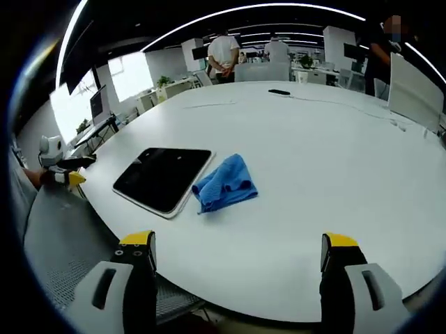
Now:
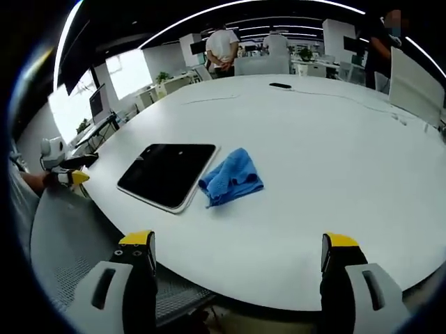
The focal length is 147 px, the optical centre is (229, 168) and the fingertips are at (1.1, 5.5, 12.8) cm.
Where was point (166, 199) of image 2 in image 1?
[160, 203]
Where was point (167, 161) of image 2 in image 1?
[165, 166]
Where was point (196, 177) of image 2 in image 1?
[190, 182]
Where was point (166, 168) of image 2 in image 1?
[163, 172]
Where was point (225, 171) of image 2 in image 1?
[218, 177]
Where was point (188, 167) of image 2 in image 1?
[184, 172]
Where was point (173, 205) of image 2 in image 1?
[166, 210]
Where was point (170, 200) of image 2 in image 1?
[163, 205]
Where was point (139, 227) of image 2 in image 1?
[134, 230]
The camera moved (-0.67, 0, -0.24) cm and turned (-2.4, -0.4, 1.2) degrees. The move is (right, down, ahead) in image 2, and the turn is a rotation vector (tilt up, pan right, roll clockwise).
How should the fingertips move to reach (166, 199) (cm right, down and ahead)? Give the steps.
In image 1: (160, 203)
Lens distortion: small
Without the rotation = (160, 203) rotated by (2.4, 0.4, -1.2) degrees = (163, 198)
Parallax in x = 163 − 166 = -3 px, too small to triangulate
Depth by eye ≈ 21.9 cm
Right of the camera ≈ -10.4 cm
Down from the camera ≈ 5.0 cm
From the fingertips = (right, down, depth) − fingertips = (-10.4, 5.0, 21.9) − (1.1, 5.5, 12.8) = (-11.5, -0.5, 9.1) cm
Would the fingertips close on that exact spot? no
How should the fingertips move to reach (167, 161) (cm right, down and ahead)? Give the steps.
In image 1: (165, 166)
Lens distortion: small
Without the rotation = (165, 166) rotated by (2.4, 0.4, -1.2) degrees = (166, 161)
Parallax in x = 166 − 167 = -1 px, too small to triangulate
Depth by eye ≈ 29.7 cm
Right of the camera ≈ -13.5 cm
Down from the camera ≈ -1.4 cm
From the fingertips = (right, down, depth) − fingertips = (-13.5, -1.4, 29.7) − (1.1, 5.5, 12.8) = (-14.6, -6.9, 16.9) cm
Would the fingertips close on that exact spot? no
